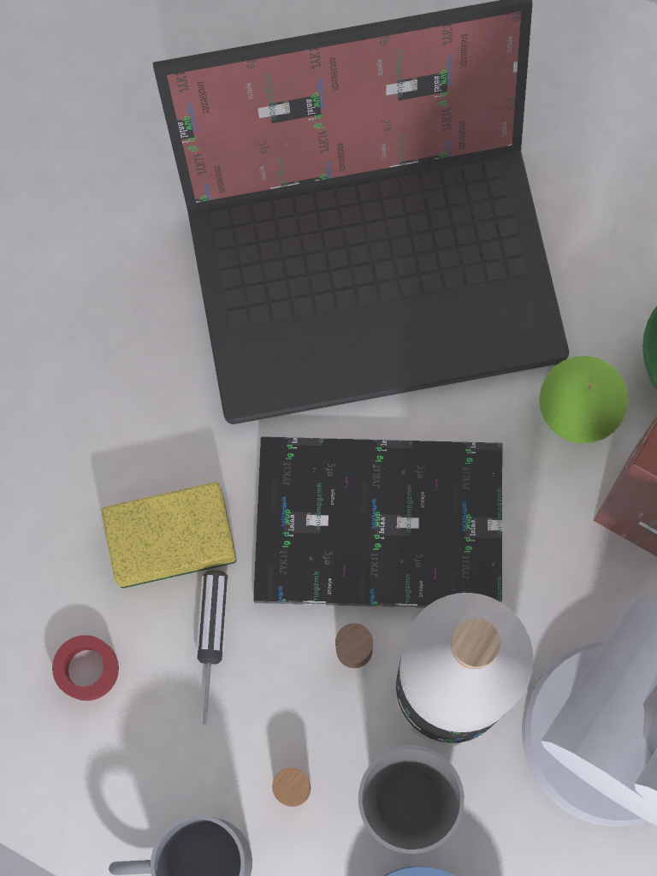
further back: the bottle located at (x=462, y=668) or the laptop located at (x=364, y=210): laptop
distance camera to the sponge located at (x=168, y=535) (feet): 4.1
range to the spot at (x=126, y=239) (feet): 4.5
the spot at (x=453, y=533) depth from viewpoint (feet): 4.2
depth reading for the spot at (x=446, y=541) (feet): 4.2
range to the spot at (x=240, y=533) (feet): 4.2
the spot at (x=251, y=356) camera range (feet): 4.3
